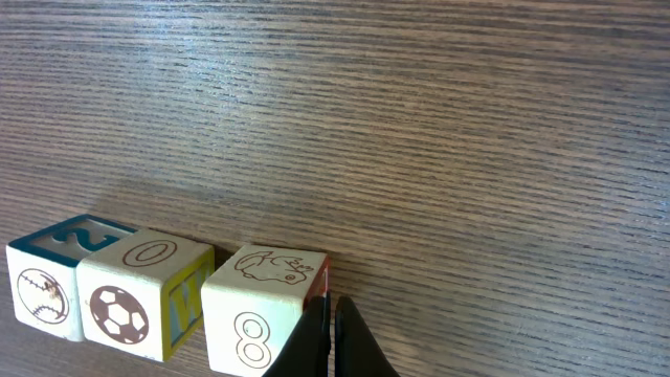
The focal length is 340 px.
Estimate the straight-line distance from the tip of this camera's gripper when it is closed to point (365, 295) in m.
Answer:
0.025

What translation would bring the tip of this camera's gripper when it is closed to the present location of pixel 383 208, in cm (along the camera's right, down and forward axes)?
(1.6, -2.8, 1.2)

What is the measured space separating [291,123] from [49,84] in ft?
0.308

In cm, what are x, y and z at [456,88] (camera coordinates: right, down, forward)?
(3.4, -2.7, 9.3)

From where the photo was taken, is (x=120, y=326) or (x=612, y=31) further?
(x=120, y=326)

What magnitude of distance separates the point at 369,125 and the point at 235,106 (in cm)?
4.3

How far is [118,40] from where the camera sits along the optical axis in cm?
11.2

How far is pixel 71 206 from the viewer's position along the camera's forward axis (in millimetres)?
137

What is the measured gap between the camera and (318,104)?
10.2cm

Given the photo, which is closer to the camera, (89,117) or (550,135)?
(550,135)

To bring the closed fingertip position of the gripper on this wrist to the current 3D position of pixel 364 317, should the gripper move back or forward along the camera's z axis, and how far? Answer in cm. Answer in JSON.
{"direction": "forward", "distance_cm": 2.4}

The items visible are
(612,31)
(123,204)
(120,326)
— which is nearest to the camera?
(612,31)

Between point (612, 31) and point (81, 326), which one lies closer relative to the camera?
point (612, 31)

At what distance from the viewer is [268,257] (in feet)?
0.365

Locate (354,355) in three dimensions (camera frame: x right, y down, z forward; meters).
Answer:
(0.004, 0.031, 0.062)

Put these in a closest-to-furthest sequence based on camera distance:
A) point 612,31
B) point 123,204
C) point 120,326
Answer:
1. point 612,31
2. point 120,326
3. point 123,204

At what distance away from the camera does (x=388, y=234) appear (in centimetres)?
10.9

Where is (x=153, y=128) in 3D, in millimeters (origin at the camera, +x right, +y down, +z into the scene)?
(-62, -21, 118)

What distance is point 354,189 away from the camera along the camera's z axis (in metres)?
0.107

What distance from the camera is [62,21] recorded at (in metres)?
0.115

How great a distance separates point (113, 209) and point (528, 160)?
5.74 inches

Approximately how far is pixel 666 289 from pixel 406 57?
0.097 meters

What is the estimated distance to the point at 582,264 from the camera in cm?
9.8

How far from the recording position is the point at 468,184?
0.099 m

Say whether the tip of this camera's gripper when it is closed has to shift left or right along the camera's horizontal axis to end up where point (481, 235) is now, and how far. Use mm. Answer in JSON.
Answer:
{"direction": "right", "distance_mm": 45}

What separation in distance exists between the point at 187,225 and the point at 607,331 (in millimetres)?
141
